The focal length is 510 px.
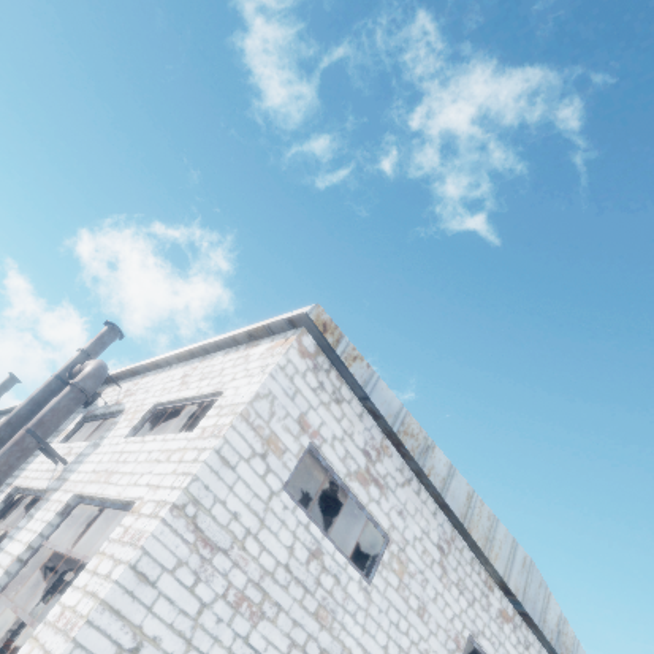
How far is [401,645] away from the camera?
9716mm

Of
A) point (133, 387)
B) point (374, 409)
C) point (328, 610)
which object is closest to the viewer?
point (328, 610)

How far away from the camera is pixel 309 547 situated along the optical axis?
8575 mm

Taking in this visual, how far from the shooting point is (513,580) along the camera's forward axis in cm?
1263

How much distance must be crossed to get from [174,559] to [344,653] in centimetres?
395

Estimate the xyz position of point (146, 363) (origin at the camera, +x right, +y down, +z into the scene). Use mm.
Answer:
(-5042, 1131, 13566)

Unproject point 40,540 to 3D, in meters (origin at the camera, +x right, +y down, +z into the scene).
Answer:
(-5.49, 4.16, 8.95)

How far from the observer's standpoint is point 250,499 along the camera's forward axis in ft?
25.9

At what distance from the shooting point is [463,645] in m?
11.1

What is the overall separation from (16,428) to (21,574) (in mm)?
7070

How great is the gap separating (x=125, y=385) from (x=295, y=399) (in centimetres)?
740

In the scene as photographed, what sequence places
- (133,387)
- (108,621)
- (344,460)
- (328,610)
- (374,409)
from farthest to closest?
(133,387) → (374,409) → (344,460) → (328,610) → (108,621)

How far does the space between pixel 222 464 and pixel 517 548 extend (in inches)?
358

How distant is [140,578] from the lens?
6372 millimetres

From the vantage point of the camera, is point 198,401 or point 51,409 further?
point 51,409

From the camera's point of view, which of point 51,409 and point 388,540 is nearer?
point 388,540

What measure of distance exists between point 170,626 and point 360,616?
3966 mm

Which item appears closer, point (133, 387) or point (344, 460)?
point (344, 460)

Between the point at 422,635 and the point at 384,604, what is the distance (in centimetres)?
143

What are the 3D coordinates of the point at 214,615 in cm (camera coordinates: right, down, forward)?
(-166, 428, 703)

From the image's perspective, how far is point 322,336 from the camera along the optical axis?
9532 millimetres

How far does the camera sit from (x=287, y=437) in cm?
873

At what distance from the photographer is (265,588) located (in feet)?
25.4
